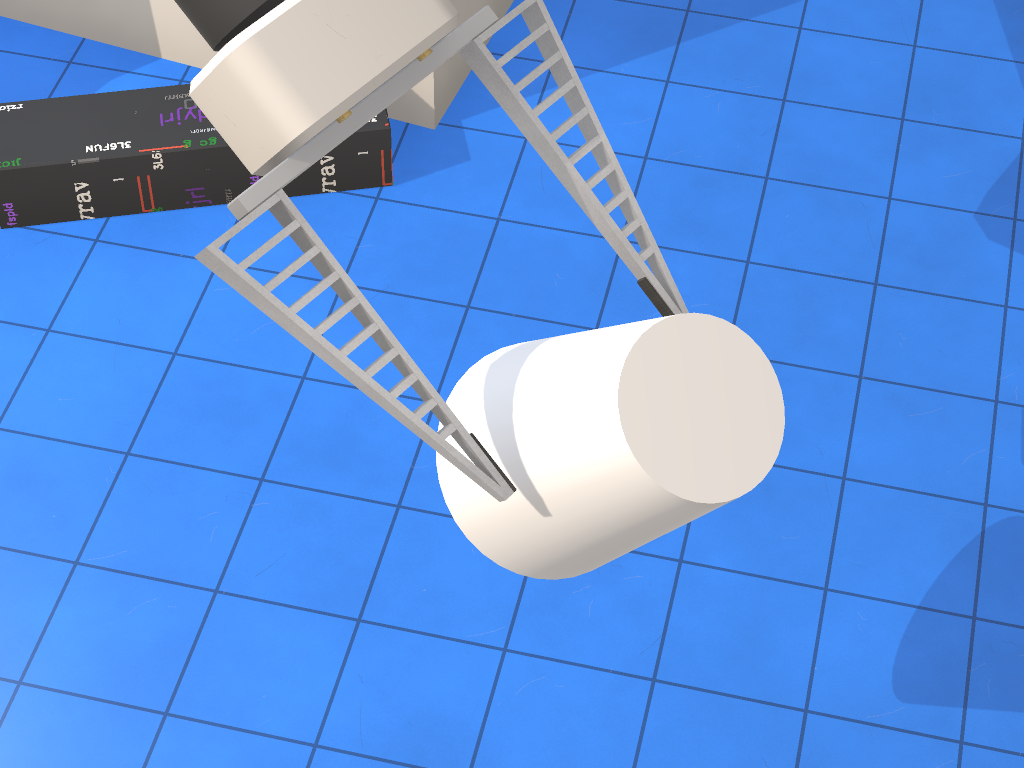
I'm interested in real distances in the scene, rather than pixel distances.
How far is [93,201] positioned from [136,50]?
0.410 feet

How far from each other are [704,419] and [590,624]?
242 mm

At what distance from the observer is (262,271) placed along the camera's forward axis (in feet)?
3.102

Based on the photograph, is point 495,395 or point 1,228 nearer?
point 495,395

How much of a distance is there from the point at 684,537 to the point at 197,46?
1.232ft

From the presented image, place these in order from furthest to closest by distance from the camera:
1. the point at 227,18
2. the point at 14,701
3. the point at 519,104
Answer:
1. the point at 14,701
2. the point at 519,104
3. the point at 227,18

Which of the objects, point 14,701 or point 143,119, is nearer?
point 14,701

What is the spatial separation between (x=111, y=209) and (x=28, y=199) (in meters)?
0.038

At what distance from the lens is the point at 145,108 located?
37.94 inches

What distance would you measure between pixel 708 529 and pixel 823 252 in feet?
0.578

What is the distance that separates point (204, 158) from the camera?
0.951 meters

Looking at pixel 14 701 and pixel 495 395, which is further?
pixel 14 701

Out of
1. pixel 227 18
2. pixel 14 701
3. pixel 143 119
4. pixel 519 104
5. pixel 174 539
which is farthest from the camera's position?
pixel 143 119

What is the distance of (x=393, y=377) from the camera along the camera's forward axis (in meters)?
0.903

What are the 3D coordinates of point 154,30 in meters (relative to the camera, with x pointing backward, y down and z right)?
(-1.035, -0.178, -0.180)

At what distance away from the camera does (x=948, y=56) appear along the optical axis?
105.7 cm

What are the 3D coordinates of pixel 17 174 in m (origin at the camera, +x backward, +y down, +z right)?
(-0.938, -0.096, -0.226)

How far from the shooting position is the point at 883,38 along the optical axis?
3.497ft

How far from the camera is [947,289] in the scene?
0.944 metres

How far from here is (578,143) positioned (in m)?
1.008

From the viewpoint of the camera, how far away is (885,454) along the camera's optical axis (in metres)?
0.877

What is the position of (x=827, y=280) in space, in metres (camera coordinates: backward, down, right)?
(-0.947, -0.048, 0.145)

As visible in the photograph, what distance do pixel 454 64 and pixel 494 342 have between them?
171 millimetres
